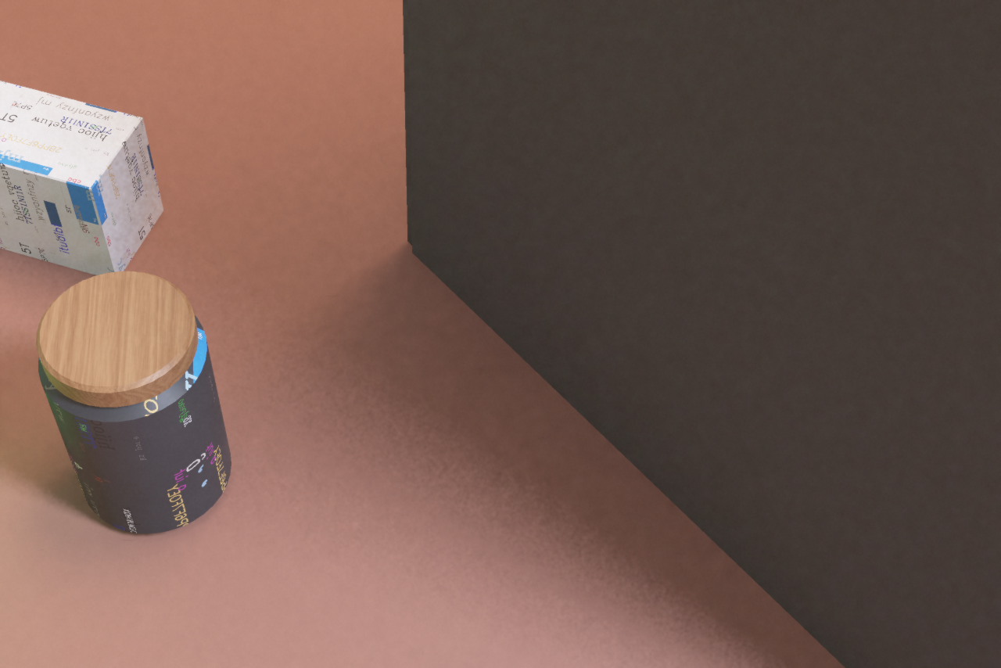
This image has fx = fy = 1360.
Q: Depth reading at the jar at x=135, y=400?
A. 608 millimetres B. 1232 millimetres
A: A.
Q: What distance is the surface at x=148, y=195 from the camera at?
A. 808 millimetres B. 1652 millimetres
A: A.
Q: So how far away from us is the surface at x=403, y=213 in this picture?
A. 842 millimetres B. 5882 millimetres C. 1610 millimetres D. 3077 millimetres
A: A.
Q: At what distance from the camera does the surface at x=897, y=388 appear?
A. 528 millimetres B. 1928 millimetres C. 3683 millimetres D. 1009 millimetres
A: A.
Q: Which is at less depth: the surface at x=218, y=131 or the surface at x=233, y=413?
A. the surface at x=233, y=413 B. the surface at x=218, y=131
A: A.
Q: From where this photo was taken, how far away is the surface at x=830, y=97?
A. 477 millimetres B. 228 millimetres
A: A.
